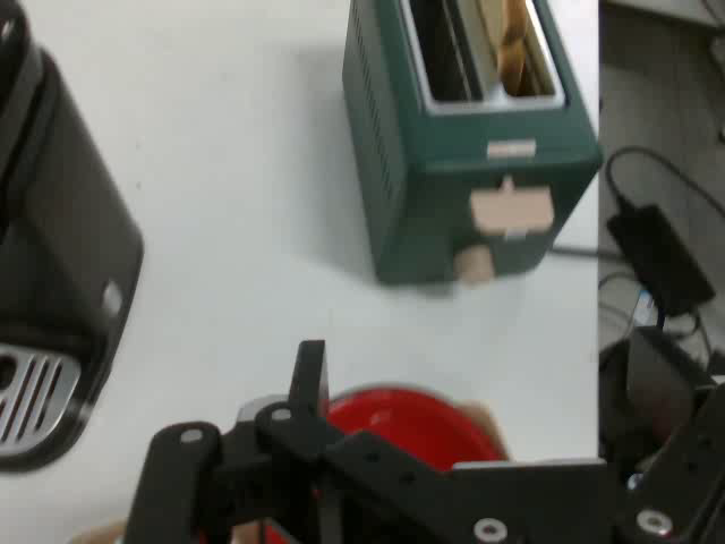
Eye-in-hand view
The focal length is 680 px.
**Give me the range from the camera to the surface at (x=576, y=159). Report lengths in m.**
0.418 meters.

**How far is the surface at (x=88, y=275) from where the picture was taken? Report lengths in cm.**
43.0 centimeters.

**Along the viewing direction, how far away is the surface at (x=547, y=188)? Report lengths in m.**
0.437 meters.

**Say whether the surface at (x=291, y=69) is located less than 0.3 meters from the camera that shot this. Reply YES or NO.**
NO.

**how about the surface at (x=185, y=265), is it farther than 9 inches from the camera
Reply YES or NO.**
YES.

